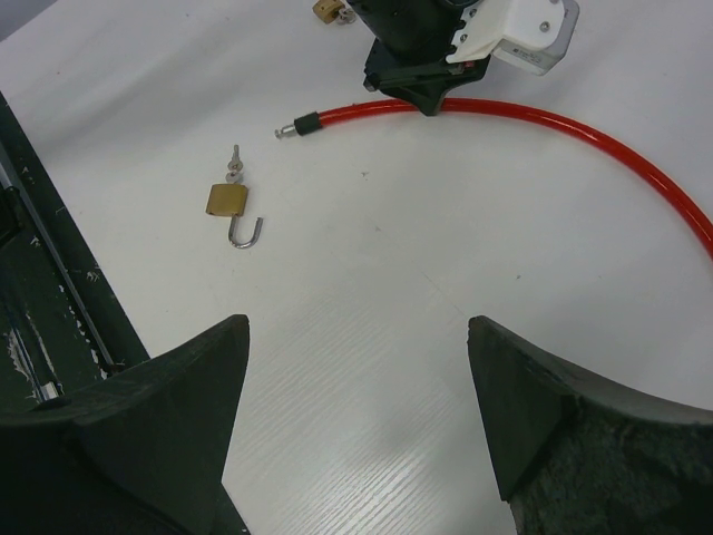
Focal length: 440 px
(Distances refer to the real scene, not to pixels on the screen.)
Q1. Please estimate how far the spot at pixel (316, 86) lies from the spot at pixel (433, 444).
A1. approx. 37.6 cm

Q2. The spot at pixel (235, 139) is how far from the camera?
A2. approx. 47.0 cm

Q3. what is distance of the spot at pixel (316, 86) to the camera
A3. approx. 47.2 cm

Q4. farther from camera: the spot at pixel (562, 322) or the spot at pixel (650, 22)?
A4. the spot at pixel (650, 22)

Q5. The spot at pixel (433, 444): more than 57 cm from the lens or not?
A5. no

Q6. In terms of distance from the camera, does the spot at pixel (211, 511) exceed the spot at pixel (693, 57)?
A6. no

